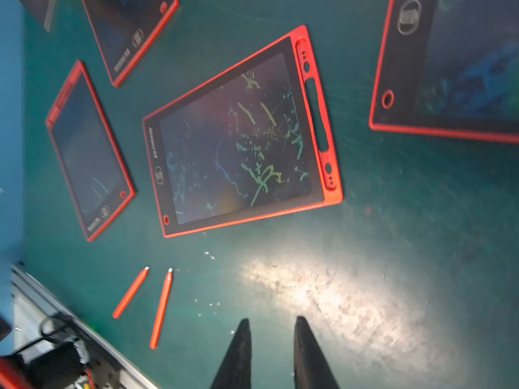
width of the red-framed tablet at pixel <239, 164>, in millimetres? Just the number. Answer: 145
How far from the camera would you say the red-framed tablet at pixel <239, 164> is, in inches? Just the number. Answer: 9.6
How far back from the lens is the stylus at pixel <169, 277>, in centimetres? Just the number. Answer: 30.0
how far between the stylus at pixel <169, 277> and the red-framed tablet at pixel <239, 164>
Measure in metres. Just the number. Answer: 0.167
